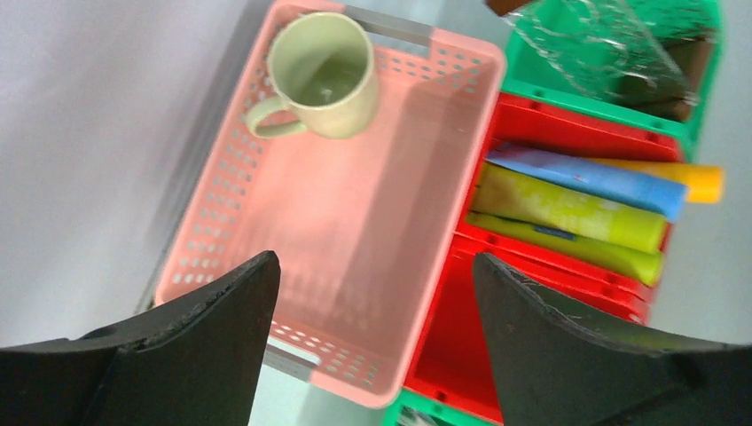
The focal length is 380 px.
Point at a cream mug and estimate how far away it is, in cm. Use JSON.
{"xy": [322, 70], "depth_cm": 39.1}
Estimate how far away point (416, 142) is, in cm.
38.4
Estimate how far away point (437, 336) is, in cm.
35.6
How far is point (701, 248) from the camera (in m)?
0.341
